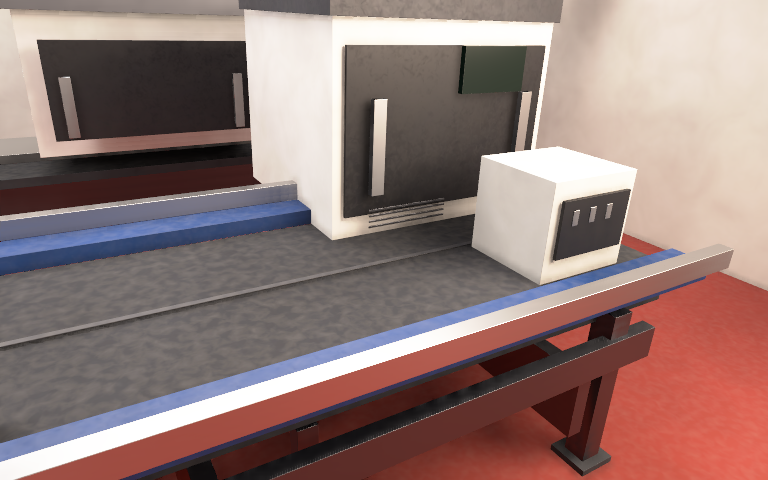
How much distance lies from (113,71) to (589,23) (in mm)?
3907

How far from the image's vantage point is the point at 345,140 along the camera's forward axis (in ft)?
7.25

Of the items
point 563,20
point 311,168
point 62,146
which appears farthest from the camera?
point 563,20

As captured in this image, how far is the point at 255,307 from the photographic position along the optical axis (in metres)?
1.82

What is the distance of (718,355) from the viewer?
3187 mm

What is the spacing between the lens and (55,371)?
58.06 inches

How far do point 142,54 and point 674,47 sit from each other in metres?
3.85

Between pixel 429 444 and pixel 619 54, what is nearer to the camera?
pixel 429 444

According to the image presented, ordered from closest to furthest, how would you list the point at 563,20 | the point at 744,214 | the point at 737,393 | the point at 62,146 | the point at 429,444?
the point at 429,444, the point at 737,393, the point at 62,146, the point at 744,214, the point at 563,20

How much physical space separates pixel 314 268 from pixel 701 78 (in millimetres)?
3588

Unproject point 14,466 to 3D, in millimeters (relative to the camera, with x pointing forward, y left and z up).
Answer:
(985, 663, -406)

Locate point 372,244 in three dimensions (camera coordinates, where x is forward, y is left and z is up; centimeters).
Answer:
(234.8, 4.9, -1.9)

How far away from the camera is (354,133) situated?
2.22 m

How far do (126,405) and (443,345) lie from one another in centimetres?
80.6

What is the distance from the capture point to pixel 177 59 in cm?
342.6

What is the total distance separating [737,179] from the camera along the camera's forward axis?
402.9 cm

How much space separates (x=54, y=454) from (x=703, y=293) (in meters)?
4.08

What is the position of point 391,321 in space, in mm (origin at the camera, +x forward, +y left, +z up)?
(1776, -24, -264)

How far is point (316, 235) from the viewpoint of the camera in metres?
2.42

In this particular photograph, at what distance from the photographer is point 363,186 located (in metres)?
2.33

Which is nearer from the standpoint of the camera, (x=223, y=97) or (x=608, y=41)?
(x=223, y=97)

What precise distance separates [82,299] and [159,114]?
6.488ft

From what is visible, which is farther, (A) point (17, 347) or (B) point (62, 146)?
(B) point (62, 146)
